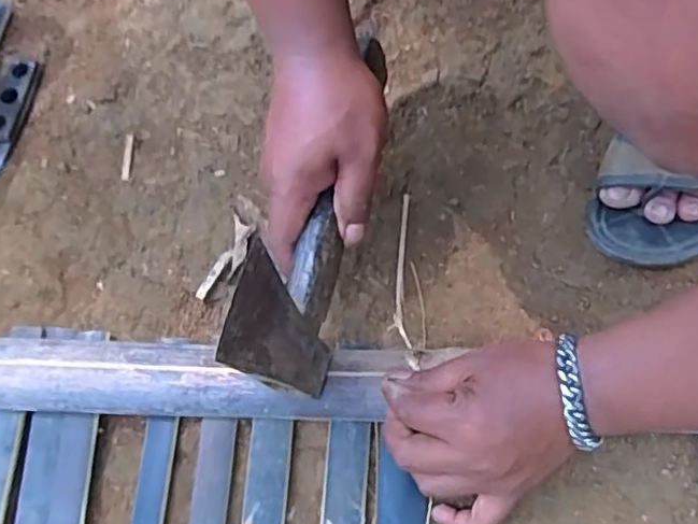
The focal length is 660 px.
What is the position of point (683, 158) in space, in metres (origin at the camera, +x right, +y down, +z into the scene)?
(0.099, -0.030, 0.190)

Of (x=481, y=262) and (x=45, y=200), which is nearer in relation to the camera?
(x=481, y=262)

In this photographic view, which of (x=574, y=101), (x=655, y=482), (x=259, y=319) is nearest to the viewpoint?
(x=259, y=319)

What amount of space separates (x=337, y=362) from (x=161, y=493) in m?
0.147

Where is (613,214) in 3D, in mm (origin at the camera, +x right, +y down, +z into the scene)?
(195, -34, 470)

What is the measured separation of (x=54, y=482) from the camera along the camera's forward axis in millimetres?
451

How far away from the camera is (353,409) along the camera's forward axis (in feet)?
1.415

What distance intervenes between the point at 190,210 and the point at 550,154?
0.281m

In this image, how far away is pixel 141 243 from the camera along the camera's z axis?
53.0 centimetres

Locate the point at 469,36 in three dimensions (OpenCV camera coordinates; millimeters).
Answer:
(102, -182, 562)

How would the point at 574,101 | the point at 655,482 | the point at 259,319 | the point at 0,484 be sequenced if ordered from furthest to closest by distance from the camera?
the point at 574,101 > the point at 0,484 > the point at 655,482 > the point at 259,319

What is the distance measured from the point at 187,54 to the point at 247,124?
0.279 feet

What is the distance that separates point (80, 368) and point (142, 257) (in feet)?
0.334

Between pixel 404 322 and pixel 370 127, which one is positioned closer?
pixel 370 127

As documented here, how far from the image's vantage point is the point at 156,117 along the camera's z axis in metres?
0.571

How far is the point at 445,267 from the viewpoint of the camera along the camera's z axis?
0.495 m

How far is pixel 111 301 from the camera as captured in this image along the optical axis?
51.4 cm

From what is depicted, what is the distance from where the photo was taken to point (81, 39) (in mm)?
616

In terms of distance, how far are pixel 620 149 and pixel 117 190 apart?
0.383 metres

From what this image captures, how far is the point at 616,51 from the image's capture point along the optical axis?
0.562ft

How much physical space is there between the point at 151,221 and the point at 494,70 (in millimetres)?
296

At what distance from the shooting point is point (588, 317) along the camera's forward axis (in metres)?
0.460

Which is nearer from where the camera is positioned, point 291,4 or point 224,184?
point 291,4
